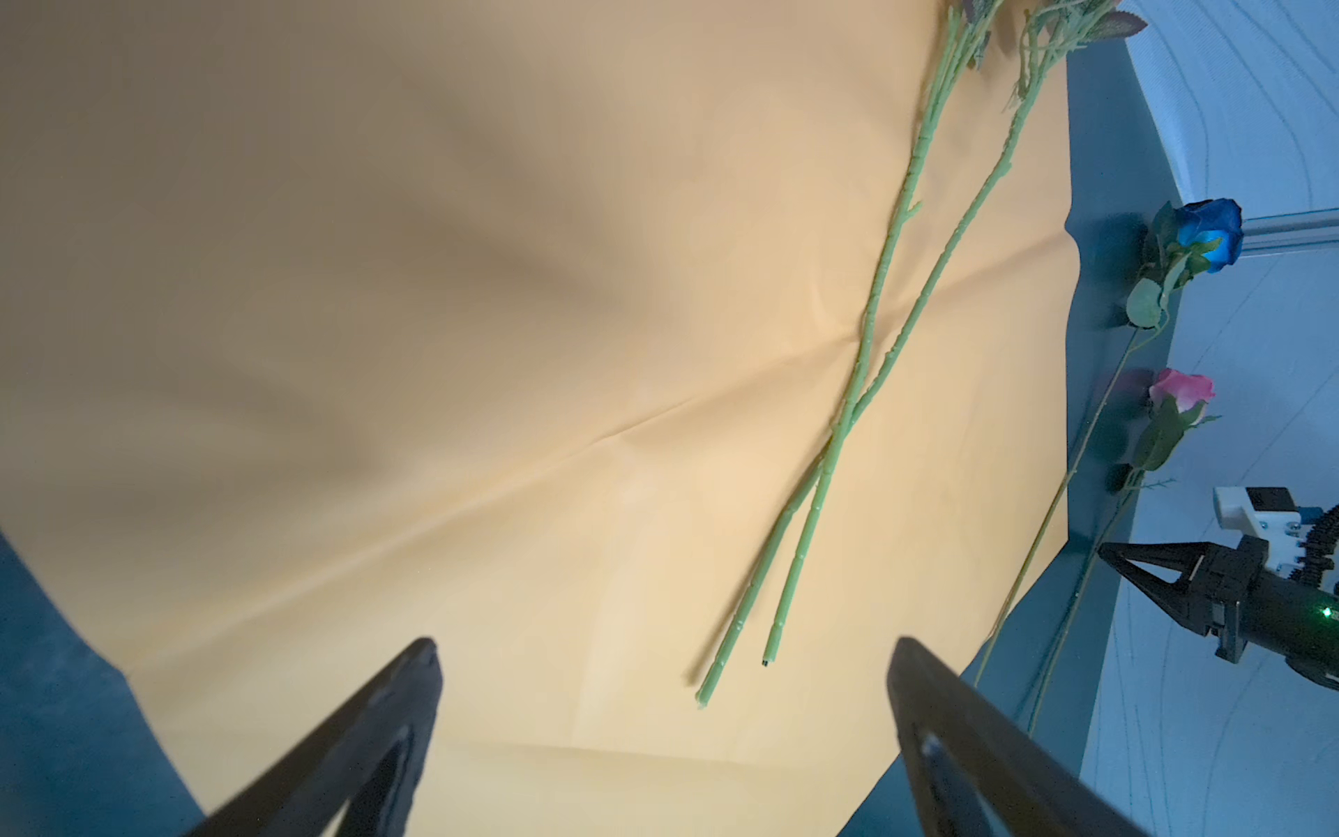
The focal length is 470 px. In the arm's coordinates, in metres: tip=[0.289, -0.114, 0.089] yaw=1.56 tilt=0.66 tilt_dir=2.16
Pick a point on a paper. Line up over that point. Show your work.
Paper: at (434, 289)
Where the gripper would land: (530, 539)
Error right in the picture ≈ -0.027 m
Error up in the picture ≈ 0.077 m
Picture right, in the arm's axes = (cos(yaw), sin(yaw)) = (cos(1.56), sin(1.56)) = (0.011, 1.000)
Picture up, in the arm's axes = (-sin(yaw), cos(yaw)) = (-1.000, 0.011)
Move = error right × picture right + error up × picture up = -0.027 × (0.011, 1.000) + 0.077 × (-1.000, 0.011) = (-0.077, -0.026) m
Goal = tip + move = (0.289, -0.114) + (-0.077, -0.026) = (0.212, -0.140) m
Distance to move = √((-0.077)² + (-0.026)²) = 0.081 m
Lined up already (within 0.02 m)? 0.081 ≥ 0.02, so no
